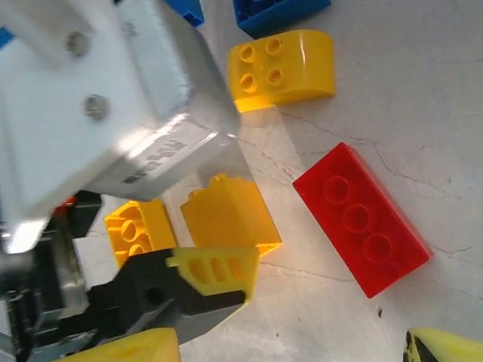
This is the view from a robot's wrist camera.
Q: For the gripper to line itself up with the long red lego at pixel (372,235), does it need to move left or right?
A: right
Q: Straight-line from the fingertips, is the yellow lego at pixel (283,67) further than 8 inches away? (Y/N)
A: N
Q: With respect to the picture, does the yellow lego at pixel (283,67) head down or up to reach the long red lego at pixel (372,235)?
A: down
